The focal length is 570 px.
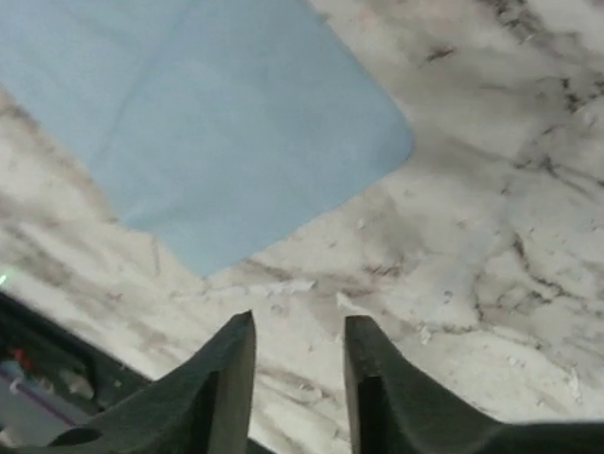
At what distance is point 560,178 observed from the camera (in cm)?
15.0

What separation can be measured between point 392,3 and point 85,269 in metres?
0.237

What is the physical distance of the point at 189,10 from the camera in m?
0.174

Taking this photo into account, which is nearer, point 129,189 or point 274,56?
point 274,56

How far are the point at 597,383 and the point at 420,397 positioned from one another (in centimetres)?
13.4

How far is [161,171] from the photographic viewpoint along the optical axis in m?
0.228

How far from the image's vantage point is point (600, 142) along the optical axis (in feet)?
0.456

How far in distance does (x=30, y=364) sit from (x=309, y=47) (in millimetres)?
387

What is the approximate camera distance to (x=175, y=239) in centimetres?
25.5

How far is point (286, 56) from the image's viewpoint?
167 mm

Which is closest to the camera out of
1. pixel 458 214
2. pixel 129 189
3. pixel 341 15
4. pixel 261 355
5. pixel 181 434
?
pixel 181 434

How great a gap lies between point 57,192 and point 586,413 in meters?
0.250

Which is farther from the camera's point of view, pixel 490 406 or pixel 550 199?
pixel 490 406

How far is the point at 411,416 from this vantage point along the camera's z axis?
0.079 m

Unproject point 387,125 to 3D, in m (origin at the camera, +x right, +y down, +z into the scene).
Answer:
(0.025, -0.030, 0.166)

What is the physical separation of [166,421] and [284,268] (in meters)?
0.153

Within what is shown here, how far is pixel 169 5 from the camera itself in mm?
176

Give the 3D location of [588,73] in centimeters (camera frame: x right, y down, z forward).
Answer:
(6.7, -3.6, 13.1)

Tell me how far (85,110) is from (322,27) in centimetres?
11.6

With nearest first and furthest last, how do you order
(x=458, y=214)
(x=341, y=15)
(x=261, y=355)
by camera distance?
1. (x=341, y=15)
2. (x=458, y=214)
3. (x=261, y=355)

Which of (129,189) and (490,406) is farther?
(129,189)

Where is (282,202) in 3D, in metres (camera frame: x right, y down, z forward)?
(-0.007, -0.009, 0.207)

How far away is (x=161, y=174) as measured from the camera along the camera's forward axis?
0.754 feet
